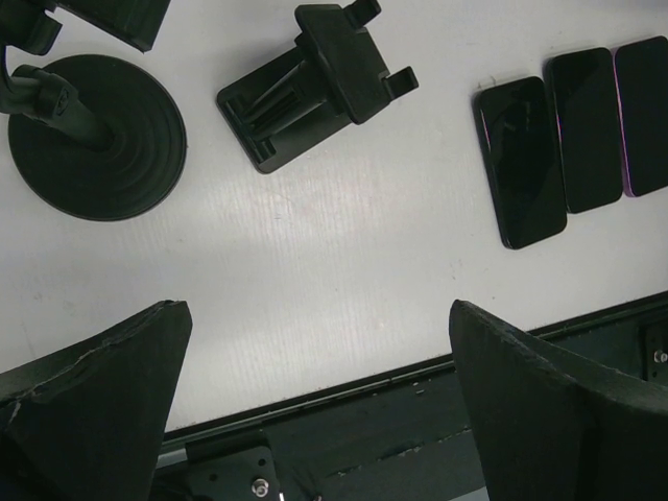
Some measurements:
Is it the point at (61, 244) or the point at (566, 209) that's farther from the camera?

point at (566, 209)

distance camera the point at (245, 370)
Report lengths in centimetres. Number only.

36.4

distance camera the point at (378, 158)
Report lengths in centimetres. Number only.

38.1

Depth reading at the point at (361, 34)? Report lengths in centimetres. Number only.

29.7

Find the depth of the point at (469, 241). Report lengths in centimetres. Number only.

41.6

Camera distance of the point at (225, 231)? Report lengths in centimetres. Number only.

34.9

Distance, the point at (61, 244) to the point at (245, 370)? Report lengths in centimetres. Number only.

16.7

